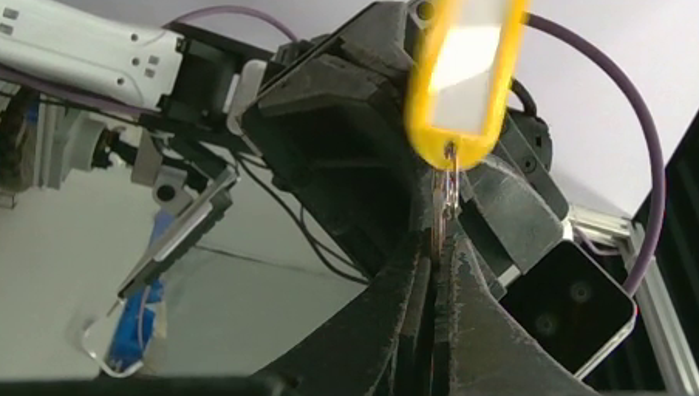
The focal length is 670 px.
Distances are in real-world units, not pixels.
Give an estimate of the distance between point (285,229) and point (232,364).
Approximately 25.5 in
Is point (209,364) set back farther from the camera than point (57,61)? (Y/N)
Y
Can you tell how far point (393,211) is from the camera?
Approximately 8.5 in
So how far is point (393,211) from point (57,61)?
Approximately 14.3 in
